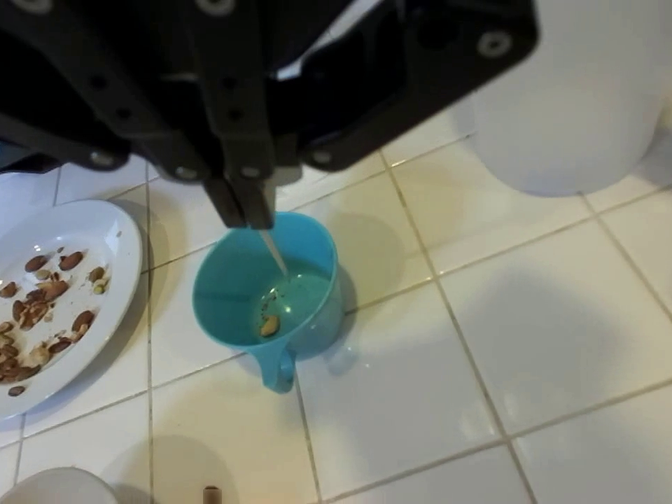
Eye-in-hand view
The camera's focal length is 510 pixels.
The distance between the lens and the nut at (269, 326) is 356 mm.
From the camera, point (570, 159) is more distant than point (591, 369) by 53 mm.
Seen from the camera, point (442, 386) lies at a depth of 308 mm.
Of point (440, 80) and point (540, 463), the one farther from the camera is point (540, 463).
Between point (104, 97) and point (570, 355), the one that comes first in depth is point (104, 97).
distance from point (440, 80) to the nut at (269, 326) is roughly 282 mm
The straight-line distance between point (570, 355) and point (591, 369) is 13 mm.
